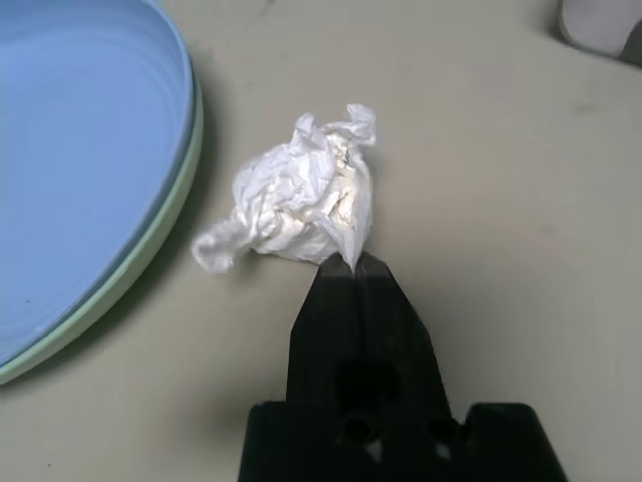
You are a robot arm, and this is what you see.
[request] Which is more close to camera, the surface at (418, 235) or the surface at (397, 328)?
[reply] surface at (397, 328)
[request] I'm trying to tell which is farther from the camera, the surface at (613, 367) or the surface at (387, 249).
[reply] surface at (387, 249)
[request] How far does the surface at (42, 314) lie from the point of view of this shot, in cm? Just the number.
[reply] 14.3
